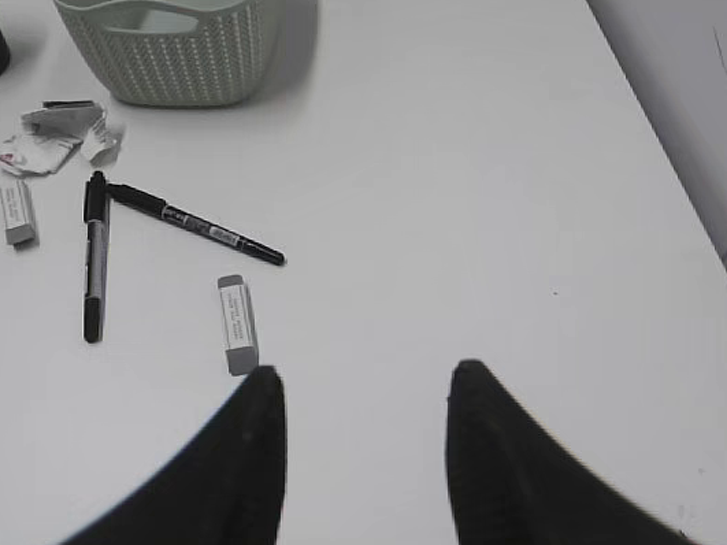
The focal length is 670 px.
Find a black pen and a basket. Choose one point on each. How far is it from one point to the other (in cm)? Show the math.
Black pen: at (125, 195), depth ≈ 46.4 cm
Basket: at (177, 37), depth ≈ 46.6 cm
Gap across the image ≈ 11.4 cm
Depth gap = 46.6 - 46.4 = 0.2 cm
Distance = sqrt(gap across the image^2 + depth gap^2) = sqrt(11.4^2 + 0.2^2) = 11.4 cm
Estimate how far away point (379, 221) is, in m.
0.46
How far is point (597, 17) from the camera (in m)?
0.64
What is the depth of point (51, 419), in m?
0.37
